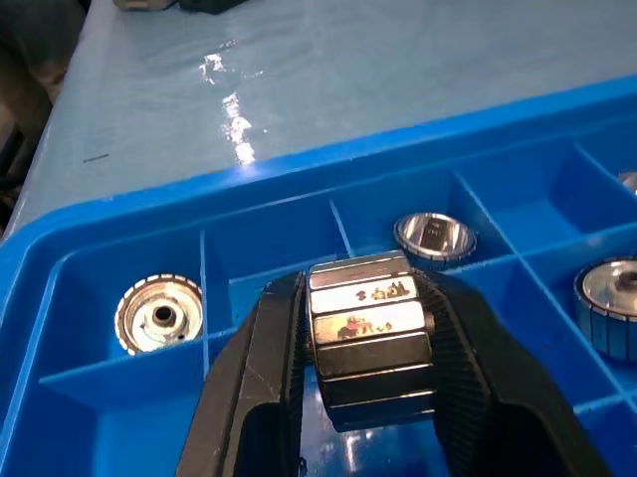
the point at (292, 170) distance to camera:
16.2cm
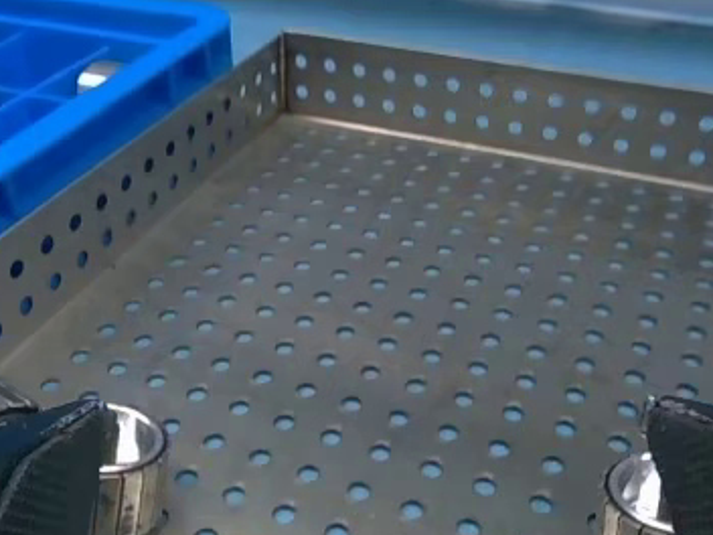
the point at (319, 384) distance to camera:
30.6cm
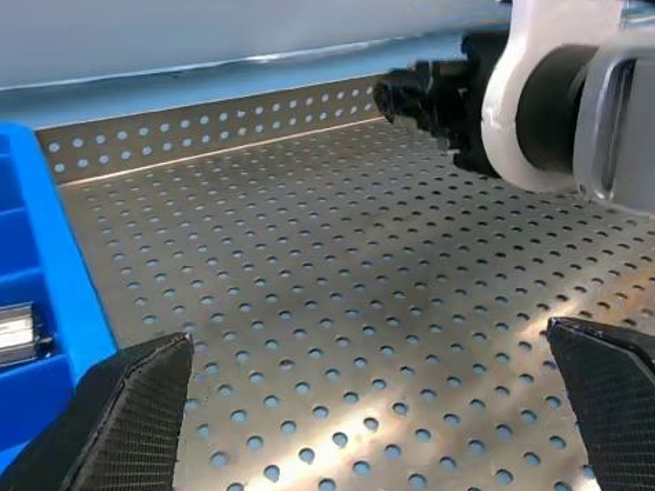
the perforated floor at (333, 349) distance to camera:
29.8cm
